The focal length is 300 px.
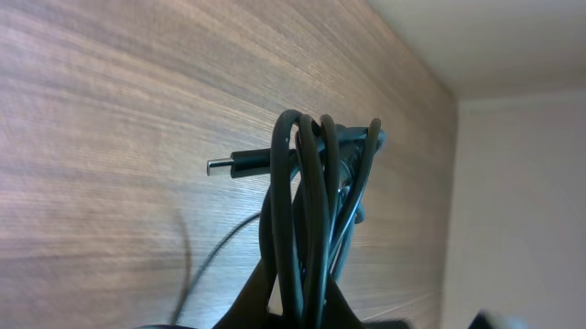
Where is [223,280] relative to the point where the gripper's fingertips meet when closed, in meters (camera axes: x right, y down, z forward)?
(-0.068, 0.080, 0.198)

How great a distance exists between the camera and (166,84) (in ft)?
0.820

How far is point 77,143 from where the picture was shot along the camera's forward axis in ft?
0.678

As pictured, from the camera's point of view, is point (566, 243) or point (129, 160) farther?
point (566, 243)

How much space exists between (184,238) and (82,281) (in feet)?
0.256

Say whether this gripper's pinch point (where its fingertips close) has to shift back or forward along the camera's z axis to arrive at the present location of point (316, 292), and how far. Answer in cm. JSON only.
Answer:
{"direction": "back", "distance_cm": 2.6}

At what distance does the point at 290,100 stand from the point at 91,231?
23.7cm

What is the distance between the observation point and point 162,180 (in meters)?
0.249

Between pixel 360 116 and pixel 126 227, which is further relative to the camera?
pixel 360 116

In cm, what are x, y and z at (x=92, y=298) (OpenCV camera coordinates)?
(-14.7, 9.8, 21.5)

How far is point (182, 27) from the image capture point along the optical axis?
25.8 cm

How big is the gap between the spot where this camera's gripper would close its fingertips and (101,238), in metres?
0.189

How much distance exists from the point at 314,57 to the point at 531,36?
408mm

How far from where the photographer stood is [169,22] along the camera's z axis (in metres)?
0.251

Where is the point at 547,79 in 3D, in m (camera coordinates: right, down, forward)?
(0.551, -0.186, 0.638)

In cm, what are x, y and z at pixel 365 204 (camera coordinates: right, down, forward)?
(11.6, 6.3, 47.9)

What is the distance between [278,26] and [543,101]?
2.292 ft

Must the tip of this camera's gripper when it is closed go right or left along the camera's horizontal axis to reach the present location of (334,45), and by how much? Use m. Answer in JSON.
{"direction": "right", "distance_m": 0.058}

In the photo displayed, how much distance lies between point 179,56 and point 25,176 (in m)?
0.144

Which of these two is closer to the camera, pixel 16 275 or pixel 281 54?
pixel 16 275

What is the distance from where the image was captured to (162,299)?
0.825 ft

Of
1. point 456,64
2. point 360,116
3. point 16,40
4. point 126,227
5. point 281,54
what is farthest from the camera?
point 456,64

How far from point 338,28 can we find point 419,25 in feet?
0.632

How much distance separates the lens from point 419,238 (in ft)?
2.086

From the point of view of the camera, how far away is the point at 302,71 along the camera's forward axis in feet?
1.204

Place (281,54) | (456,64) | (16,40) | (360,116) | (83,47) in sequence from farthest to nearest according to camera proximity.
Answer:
(456,64) > (360,116) > (281,54) > (83,47) > (16,40)

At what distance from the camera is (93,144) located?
21.4 cm
